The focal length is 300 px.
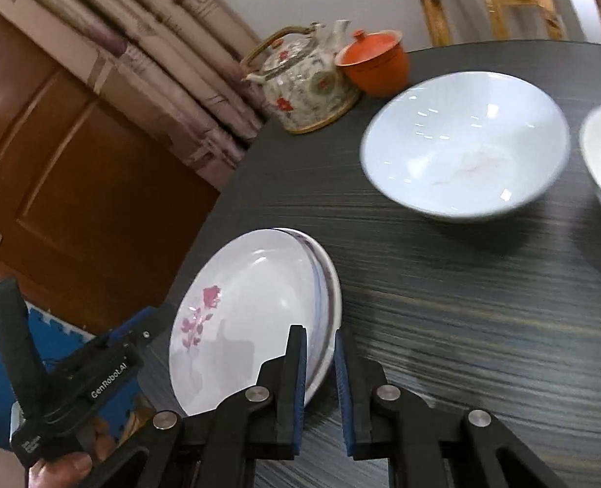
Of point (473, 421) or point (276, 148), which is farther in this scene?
point (276, 148)

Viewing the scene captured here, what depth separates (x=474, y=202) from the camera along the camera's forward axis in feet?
0.633

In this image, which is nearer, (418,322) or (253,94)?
(418,322)

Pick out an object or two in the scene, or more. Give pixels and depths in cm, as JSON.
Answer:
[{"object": "stacked plates", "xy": [249, 316], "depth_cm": 25.9}]

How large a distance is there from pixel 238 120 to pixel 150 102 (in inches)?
10.12

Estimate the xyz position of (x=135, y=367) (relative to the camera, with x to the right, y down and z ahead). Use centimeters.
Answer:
(-10.2, 7.4, 15.3)

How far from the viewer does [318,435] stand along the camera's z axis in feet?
0.592

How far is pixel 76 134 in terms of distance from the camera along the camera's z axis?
0.653 meters

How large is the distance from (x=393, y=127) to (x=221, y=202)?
0.293m

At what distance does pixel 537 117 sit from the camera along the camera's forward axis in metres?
0.145

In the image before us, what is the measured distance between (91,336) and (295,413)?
993 millimetres

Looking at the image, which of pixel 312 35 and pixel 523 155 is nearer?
pixel 523 155

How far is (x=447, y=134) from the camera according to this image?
222mm

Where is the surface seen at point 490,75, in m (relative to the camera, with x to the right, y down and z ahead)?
(0.149, -0.138, 0.178)

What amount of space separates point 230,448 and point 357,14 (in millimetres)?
760

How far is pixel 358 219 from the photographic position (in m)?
0.265

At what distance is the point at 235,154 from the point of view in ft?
2.668

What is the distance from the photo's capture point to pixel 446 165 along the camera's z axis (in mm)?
222
